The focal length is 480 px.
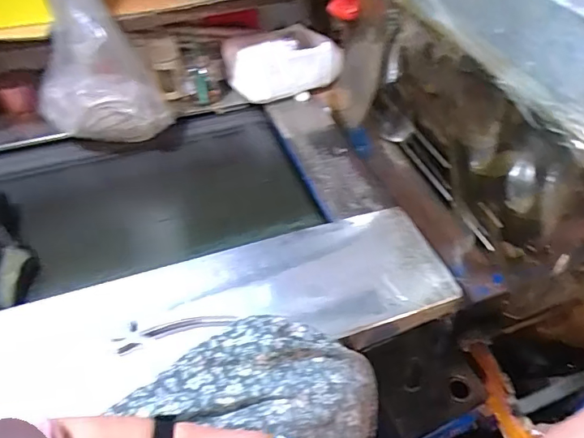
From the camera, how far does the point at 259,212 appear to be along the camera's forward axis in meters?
0.926

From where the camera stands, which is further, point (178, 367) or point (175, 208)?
point (175, 208)

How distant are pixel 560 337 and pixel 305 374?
0.894 metres

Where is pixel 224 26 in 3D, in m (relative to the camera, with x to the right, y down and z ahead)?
(-0.169, -0.490, 1.220)

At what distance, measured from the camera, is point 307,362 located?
667mm

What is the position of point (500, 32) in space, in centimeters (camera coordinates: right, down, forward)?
(31.9, -28.4, 69.6)

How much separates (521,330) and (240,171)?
0.859 m

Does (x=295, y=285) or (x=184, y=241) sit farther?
(x=184, y=241)

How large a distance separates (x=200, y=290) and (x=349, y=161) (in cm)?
44.5

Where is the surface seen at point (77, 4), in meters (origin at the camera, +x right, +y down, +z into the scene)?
(-0.371, -0.374, 0.858)

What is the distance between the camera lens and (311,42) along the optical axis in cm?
118.9

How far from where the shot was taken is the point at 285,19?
1.278 metres

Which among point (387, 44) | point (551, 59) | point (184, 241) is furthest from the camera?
point (387, 44)

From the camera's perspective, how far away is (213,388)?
662mm

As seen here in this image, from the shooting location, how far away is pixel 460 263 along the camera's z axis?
92.3 cm

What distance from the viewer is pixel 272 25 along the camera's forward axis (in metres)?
1.276

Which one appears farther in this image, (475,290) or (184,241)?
(184,241)

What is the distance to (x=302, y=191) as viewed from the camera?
954 millimetres

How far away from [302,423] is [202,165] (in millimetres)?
614

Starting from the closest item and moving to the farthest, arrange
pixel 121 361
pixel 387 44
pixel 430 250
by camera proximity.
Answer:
pixel 121 361
pixel 430 250
pixel 387 44

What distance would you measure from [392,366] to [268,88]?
0.751 m

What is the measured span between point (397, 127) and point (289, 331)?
2.315ft

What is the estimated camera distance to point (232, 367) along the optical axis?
67.1 cm
